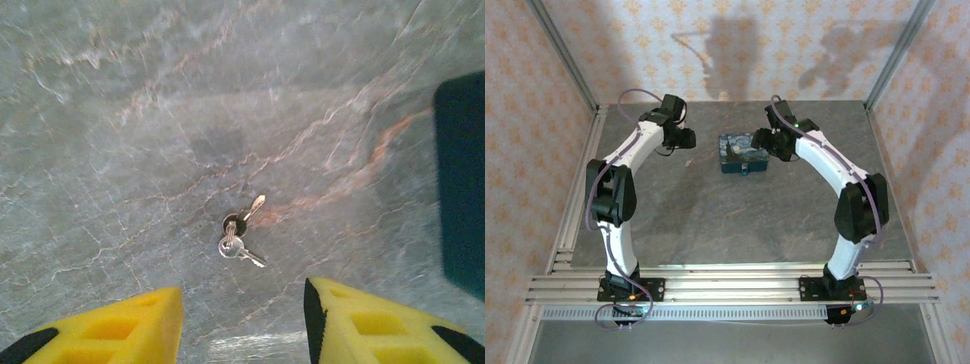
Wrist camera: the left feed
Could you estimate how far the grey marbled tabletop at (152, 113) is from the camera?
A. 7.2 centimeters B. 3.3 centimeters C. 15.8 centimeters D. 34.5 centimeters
C
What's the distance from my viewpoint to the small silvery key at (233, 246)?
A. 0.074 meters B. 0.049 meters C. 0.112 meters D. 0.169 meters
D
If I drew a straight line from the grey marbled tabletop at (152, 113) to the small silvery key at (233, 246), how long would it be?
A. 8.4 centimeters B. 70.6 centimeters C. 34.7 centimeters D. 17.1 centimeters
A
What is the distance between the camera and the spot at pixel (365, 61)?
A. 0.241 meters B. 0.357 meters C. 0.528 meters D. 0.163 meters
D
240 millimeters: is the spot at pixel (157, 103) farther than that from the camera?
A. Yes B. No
B
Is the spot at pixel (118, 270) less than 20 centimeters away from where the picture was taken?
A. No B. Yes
B
